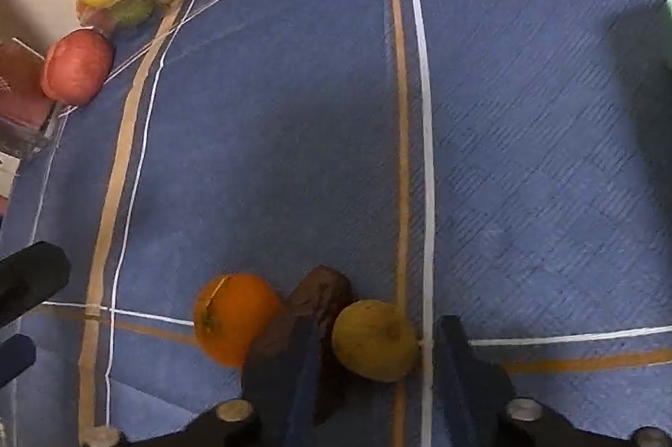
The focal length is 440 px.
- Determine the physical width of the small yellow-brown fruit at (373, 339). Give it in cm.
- 2.7 centimeters
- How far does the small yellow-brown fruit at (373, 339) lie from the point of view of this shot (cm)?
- 12.5 centimeters
